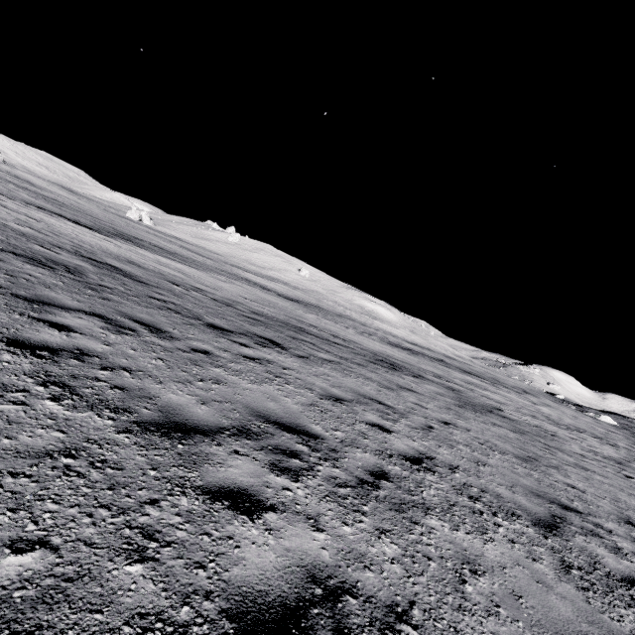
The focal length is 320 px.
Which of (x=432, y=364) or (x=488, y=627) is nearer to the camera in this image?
(x=488, y=627)

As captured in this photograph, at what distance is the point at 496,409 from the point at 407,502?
15.1m

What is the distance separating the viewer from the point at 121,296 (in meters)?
8.21

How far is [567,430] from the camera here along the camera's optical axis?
2058cm

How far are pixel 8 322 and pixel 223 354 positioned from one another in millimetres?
3460

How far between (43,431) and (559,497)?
8.94m

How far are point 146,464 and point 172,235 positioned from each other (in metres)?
78.5

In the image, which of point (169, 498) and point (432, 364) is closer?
point (169, 498)

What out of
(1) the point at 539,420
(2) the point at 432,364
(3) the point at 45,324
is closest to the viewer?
(3) the point at 45,324

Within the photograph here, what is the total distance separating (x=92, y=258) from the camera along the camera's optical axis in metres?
11.7

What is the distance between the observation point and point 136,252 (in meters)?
19.7

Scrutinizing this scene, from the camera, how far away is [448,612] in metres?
2.58

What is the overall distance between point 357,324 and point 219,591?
1638 inches

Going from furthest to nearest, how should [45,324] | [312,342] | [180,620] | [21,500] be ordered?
1. [312,342]
2. [45,324]
3. [21,500]
4. [180,620]

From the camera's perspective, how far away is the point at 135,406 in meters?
3.61

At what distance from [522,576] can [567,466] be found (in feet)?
28.8

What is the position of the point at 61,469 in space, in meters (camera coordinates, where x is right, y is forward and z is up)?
(-1.91, 2.37, -1.14)

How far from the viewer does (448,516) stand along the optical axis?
410 cm

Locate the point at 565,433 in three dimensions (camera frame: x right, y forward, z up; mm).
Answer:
(14449, 18531, -6747)

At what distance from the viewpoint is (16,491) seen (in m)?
2.06

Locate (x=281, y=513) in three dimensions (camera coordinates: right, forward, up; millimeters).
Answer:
(-330, 2895, -1786)

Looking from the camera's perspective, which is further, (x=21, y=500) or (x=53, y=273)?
(x=53, y=273)

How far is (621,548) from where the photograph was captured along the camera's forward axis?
213 inches
